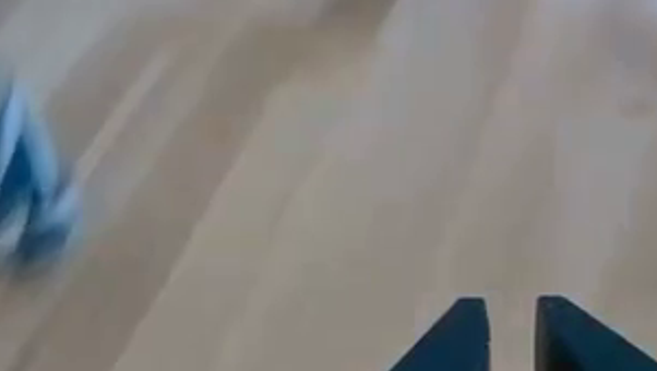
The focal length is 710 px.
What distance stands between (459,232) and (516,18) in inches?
6.90

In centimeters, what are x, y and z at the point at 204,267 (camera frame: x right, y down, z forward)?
(-6.9, 4.7, 41.1)

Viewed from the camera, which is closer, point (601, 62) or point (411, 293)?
point (411, 293)

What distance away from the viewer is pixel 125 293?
0.408 metres

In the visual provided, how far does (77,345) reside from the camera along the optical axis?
1.299 feet

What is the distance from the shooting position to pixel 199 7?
20.63 inches

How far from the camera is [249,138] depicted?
456mm

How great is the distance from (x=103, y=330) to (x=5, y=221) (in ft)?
0.248

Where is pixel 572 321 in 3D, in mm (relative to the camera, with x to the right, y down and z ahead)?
(32, 18, 90)

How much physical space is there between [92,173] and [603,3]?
0.361m

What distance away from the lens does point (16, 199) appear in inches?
14.82

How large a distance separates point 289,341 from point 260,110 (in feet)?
0.521

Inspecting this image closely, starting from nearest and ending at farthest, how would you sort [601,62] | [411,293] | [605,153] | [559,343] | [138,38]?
[559,343]
[411,293]
[605,153]
[601,62]
[138,38]

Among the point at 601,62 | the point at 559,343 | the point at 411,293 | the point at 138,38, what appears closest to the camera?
the point at 559,343

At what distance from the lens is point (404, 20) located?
0.495 m

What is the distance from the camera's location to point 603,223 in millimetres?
393

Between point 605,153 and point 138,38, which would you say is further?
point 138,38

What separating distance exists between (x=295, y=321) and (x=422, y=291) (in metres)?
0.071

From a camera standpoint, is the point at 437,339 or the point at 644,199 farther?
the point at 644,199

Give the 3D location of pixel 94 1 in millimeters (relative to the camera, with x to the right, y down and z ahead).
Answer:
(-166, -133, 537)

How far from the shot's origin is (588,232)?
0.392 m

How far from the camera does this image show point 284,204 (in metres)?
0.427

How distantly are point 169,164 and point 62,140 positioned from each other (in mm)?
74
